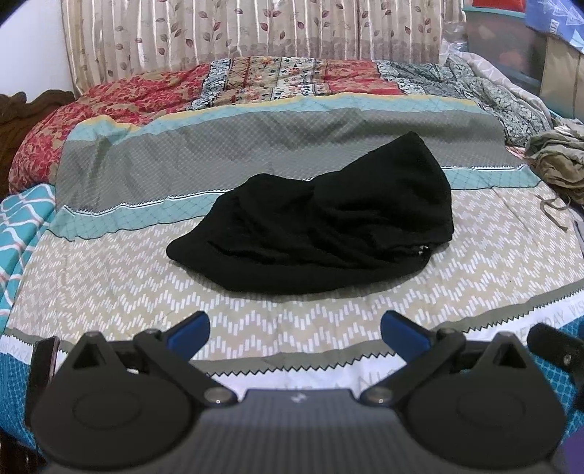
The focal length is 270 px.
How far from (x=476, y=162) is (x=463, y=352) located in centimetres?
64.6

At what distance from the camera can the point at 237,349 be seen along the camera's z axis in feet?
0.944

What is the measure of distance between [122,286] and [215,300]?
0.562 feet

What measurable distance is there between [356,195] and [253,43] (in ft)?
3.712

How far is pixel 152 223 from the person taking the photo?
48.1 centimetres

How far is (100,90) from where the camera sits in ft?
2.489

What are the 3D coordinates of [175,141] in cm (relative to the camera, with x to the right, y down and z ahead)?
(-32.1, -28.5, 61.6)

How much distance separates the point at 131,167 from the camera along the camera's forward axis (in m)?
0.588

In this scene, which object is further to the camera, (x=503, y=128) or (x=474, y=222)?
(x=503, y=128)

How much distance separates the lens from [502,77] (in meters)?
0.661

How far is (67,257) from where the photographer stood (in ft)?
1.446

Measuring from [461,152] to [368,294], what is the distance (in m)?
0.512

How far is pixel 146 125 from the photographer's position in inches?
25.20

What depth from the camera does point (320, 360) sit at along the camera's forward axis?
0.272 metres

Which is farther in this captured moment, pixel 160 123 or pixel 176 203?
pixel 160 123

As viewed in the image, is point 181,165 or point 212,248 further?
point 181,165

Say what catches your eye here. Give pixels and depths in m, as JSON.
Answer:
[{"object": "heap mid-bed", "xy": [120, 277], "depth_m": 0.377}]

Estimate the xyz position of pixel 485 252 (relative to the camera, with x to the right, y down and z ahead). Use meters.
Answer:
(0.277, 0.003, 0.338)
